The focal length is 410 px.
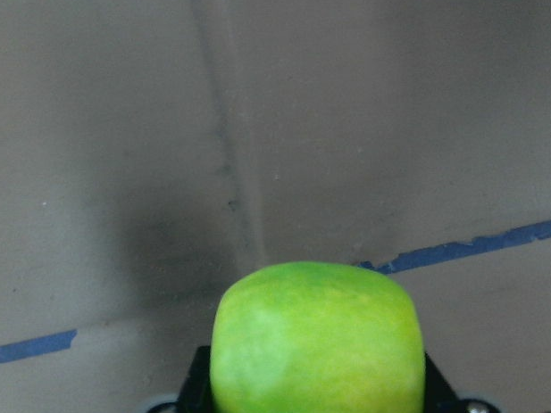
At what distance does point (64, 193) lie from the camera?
0.710 ft

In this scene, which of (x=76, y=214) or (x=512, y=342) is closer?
(x=76, y=214)

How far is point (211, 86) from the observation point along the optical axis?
21.0 cm

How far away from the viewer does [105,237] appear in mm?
221

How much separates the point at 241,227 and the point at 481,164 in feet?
0.439

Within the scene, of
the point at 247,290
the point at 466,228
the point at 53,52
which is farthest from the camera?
the point at 466,228

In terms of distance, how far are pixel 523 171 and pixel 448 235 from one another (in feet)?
0.173

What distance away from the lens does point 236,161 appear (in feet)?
0.709

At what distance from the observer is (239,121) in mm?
213

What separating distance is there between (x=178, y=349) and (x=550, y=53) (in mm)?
256

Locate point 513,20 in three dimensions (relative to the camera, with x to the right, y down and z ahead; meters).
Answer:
(0.122, -0.096, 0.209)

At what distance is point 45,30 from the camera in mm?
203

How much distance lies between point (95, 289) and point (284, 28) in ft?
0.556

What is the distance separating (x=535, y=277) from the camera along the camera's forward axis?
0.762 ft

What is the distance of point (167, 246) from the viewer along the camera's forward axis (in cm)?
22.3

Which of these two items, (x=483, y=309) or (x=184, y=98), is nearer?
(x=184, y=98)

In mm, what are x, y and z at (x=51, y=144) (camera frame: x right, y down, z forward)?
(-114, -32, 212)

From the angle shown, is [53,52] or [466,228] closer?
[53,52]

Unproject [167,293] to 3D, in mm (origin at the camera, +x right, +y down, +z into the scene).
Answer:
(-59, 47, 227)

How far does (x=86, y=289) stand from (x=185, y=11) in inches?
6.07

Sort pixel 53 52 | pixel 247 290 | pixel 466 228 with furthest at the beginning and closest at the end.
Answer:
pixel 466 228
pixel 53 52
pixel 247 290

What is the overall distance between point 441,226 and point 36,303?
225 mm

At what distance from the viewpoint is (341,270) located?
154mm
